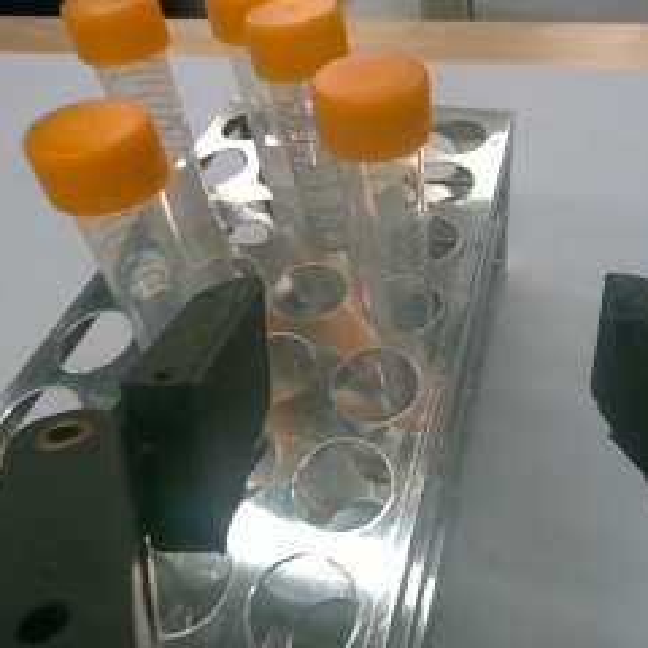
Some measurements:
Query: Tell me the width of the orange cap @ (95, 155) in the real world. Report lengths in centimetres. Round it.
Result: 2
Query: How far does the camera sit from the orange cap @ (95, 155)? Report lengths in centimetres. Round it.
Result: 9
